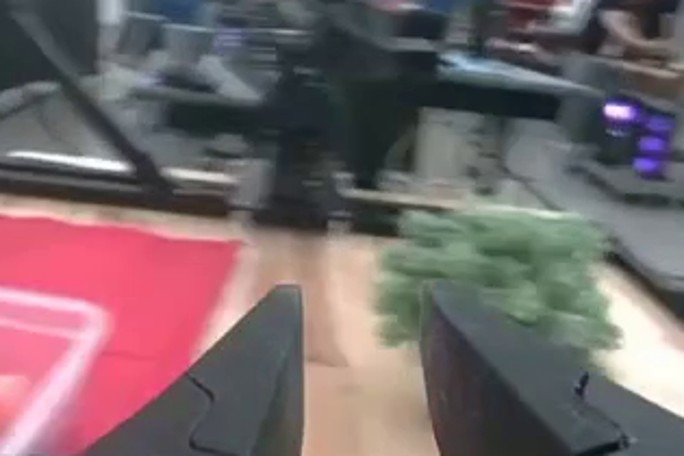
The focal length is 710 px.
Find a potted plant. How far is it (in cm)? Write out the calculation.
Pixel: (517, 252)
Edge pixels: (381, 272), (595, 288)
Size in the image = sqrt((595 - 381)**2 + (288 - 272)**2) = 215 px
True size ~ 12.3 cm
Distance from the camera = focal length * true size / size in the image = 710 * 12.3 / 215 = 40.6 cm
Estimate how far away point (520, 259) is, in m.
0.394
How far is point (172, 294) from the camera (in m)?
0.565
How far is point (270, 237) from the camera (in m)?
0.722
